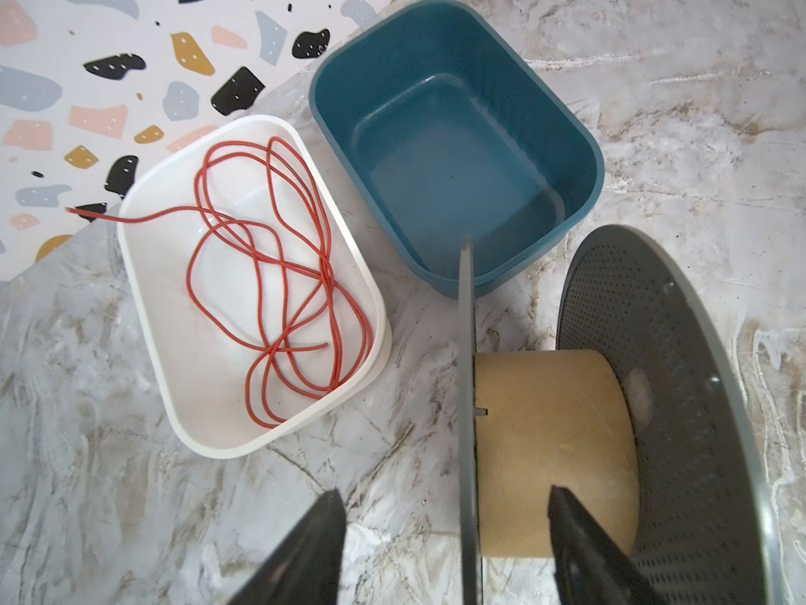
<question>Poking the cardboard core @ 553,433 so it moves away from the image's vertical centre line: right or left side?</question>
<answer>Left</answer>
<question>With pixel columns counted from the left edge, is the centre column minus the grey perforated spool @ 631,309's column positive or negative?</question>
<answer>Negative</answer>
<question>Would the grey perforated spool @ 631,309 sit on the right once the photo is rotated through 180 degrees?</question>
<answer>No</answer>
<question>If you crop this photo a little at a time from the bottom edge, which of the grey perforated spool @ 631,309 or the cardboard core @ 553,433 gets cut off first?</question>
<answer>The cardboard core</answer>
